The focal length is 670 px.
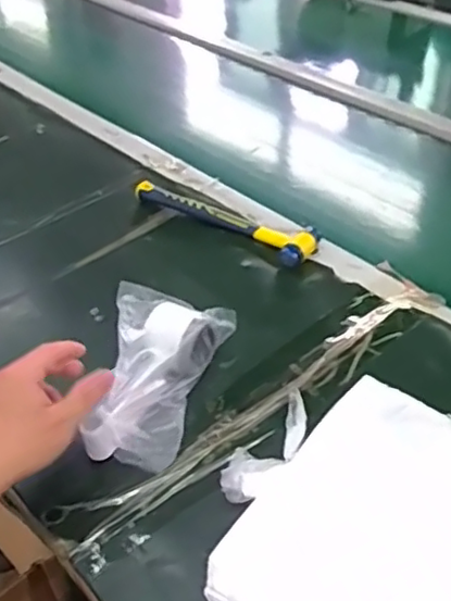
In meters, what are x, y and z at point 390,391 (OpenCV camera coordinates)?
(0.133, 0.076, 0.542)

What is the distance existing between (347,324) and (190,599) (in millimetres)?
315

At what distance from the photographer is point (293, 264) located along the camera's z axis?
0.741 meters

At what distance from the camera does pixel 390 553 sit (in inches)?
17.69

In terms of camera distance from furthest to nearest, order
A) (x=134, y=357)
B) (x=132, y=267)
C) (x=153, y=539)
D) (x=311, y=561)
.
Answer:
(x=132, y=267), (x=134, y=357), (x=153, y=539), (x=311, y=561)

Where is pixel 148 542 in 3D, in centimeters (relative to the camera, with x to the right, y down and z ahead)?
(-5.9, 18.7, 49.2)

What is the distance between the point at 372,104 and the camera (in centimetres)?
105.6

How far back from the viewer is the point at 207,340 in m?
0.615

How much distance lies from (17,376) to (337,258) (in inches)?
15.59

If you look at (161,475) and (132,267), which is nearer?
(161,475)

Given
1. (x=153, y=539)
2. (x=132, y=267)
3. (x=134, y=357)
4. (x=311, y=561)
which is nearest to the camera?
(x=311, y=561)

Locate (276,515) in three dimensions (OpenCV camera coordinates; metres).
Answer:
(0.036, 0.154, 0.461)

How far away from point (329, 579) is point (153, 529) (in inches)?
5.62

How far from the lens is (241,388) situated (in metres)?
0.613

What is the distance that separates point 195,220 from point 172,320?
242 mm

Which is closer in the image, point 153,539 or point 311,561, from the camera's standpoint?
point 311,561

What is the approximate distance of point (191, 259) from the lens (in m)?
0.766

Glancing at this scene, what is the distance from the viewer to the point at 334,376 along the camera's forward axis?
608 millimetres

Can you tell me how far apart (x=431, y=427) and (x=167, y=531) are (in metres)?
0.221

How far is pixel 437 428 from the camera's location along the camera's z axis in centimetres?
51.9

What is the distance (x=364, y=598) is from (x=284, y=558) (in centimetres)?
5.8

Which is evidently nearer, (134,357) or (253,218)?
(134,357)

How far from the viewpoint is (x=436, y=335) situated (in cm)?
63.0
